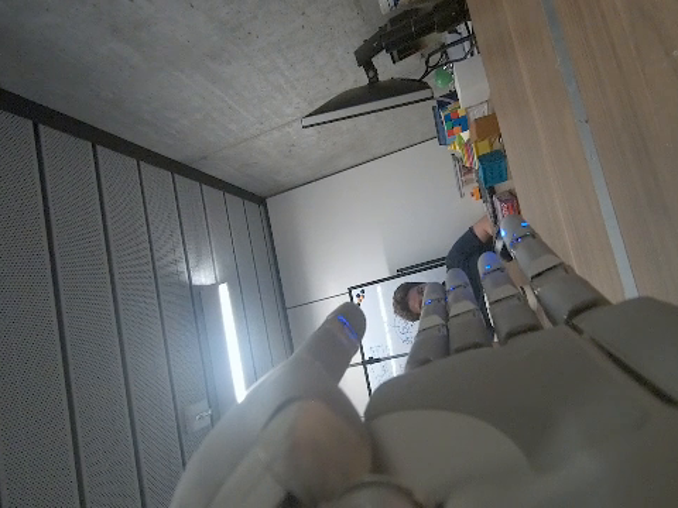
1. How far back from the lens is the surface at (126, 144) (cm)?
173.9cm
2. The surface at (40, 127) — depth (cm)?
142.6cm
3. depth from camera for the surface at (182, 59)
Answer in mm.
1336mm
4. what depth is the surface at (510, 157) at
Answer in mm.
464mm
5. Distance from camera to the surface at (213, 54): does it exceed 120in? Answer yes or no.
no
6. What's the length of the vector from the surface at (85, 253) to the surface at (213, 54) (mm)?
899mm
